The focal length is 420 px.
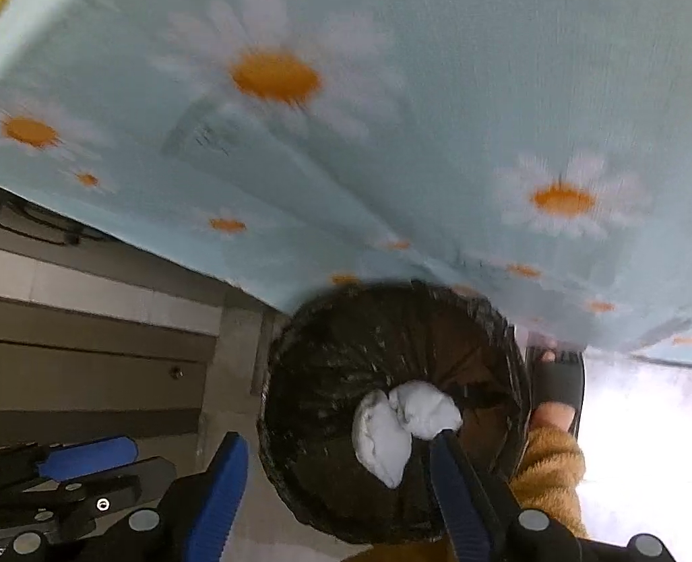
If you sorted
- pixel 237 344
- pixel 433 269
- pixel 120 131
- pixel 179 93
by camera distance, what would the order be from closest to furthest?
pixel 179 93 → pixel 120 131 → pixel 433 269 → pixel 237 344

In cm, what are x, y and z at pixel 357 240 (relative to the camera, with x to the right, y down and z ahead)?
(0.7, -2.4, 24.1)

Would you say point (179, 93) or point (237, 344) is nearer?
point (179, 93)

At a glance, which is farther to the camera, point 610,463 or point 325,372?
point 610,463

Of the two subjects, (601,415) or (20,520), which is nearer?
(20,520)

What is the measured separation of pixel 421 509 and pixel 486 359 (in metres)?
0.16

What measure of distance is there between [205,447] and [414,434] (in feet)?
2.64

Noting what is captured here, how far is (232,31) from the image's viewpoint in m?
0.07

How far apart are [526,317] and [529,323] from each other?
2.4 centimetres

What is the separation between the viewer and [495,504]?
0.249ft

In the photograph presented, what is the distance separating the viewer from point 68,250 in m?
0.64

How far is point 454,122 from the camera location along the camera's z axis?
0.10 m

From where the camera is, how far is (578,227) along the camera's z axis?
5.49 inches

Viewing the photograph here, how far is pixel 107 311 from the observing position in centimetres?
74.9

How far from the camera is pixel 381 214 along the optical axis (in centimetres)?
18.4

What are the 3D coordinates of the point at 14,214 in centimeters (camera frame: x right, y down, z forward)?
(-30.5, -7.5, 29.1)

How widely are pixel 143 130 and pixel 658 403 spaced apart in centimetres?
93.7

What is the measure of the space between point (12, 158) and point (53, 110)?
6.1cm

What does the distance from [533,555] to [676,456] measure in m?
0.91

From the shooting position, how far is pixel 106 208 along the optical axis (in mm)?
204

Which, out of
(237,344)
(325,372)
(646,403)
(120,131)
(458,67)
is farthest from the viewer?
(237,344)

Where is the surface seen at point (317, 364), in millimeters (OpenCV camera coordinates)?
(-29, 85, 417)

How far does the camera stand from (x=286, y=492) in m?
0.35
